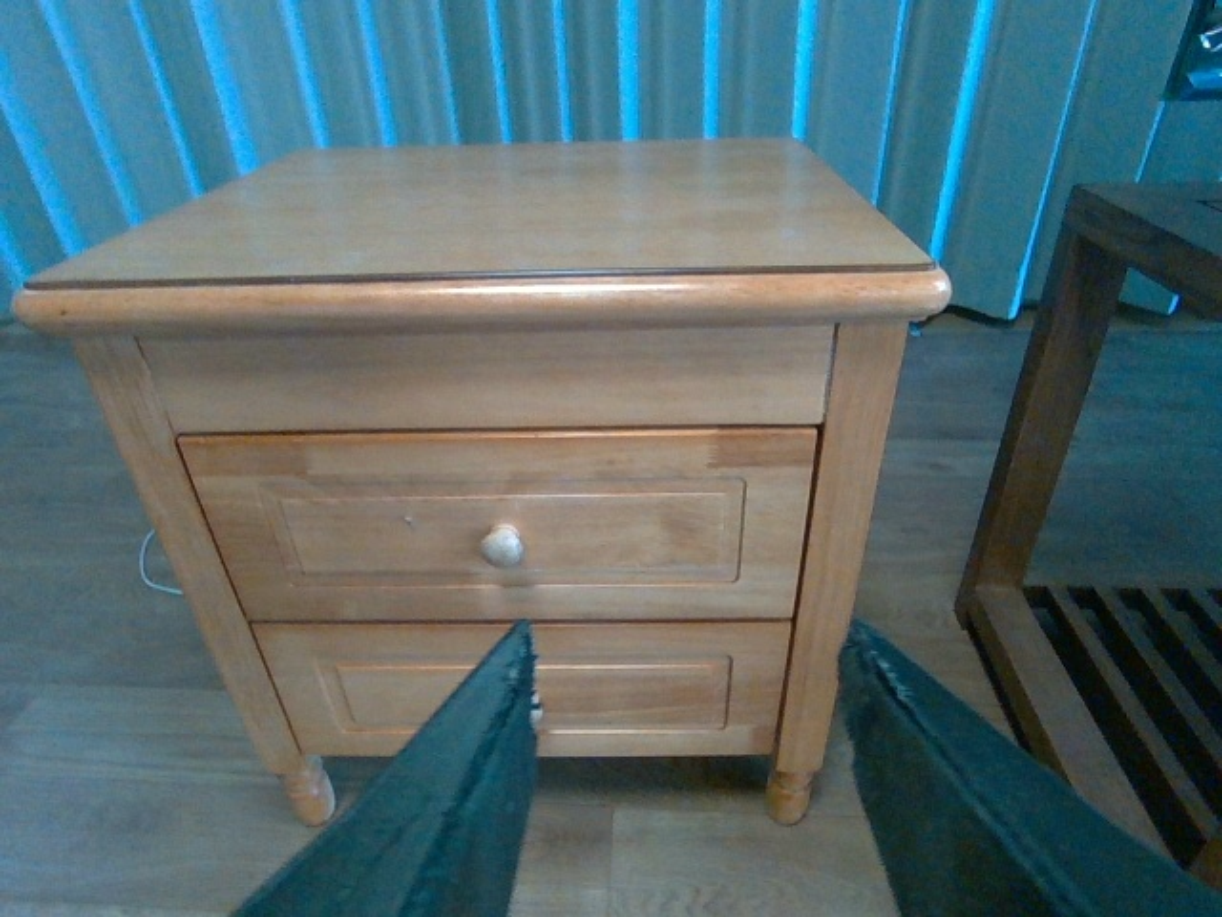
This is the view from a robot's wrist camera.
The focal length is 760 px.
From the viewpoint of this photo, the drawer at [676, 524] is 46.1 cm away.
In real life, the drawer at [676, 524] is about 36.5 cm long.
